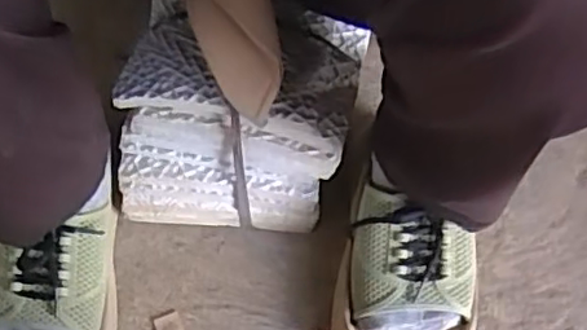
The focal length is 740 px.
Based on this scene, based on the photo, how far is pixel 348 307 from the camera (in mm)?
539

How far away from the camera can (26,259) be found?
0.487 meters

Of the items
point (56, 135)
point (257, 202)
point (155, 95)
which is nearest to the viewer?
point (56, 135)

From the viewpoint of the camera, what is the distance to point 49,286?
0.497 m

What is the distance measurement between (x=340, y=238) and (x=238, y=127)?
0.467 feet

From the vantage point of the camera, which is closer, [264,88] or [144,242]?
[264,88]

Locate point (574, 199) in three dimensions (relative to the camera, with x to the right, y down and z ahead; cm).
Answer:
(24.2, 3.2, 65.6)

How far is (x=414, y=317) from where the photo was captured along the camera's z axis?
0.525 m

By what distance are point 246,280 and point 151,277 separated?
75 millimetres

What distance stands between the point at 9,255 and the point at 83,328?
0.074 meters

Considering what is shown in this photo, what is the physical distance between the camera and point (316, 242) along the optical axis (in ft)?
1.973

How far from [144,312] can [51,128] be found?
171 mm

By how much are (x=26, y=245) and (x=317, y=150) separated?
0.215 metres

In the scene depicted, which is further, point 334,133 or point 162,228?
point 162,228

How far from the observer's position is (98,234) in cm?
51.7

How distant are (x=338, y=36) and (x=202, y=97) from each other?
0.135 m

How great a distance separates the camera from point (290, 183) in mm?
568

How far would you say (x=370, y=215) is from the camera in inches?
21.44

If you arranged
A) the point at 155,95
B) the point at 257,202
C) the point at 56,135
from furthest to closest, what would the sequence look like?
the point at 257,202, the point at 155,95, the point at 56,135

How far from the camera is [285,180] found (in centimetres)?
56.8

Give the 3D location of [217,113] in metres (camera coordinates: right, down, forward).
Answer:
(-0.055, -0.037, 0.538)

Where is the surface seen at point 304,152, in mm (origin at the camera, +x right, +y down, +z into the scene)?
(7, -9, 542)
